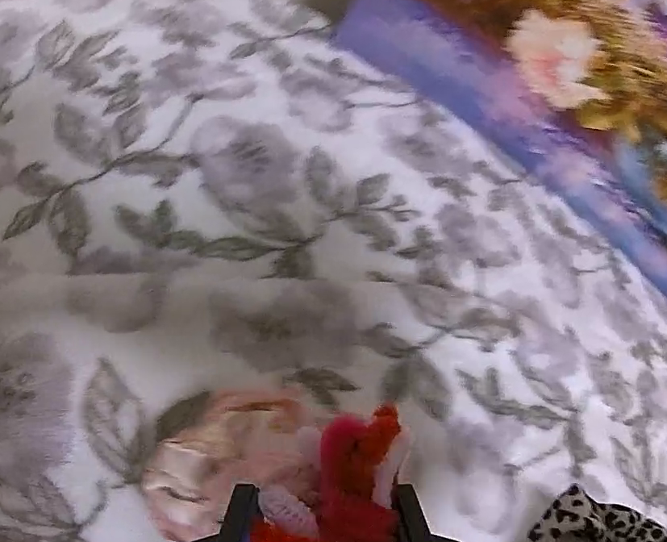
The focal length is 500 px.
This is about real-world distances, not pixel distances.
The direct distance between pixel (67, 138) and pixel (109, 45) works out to 0.092m.
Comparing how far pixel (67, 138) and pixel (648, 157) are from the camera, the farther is pixel (648, 157).
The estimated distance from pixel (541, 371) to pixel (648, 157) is 0.208m.
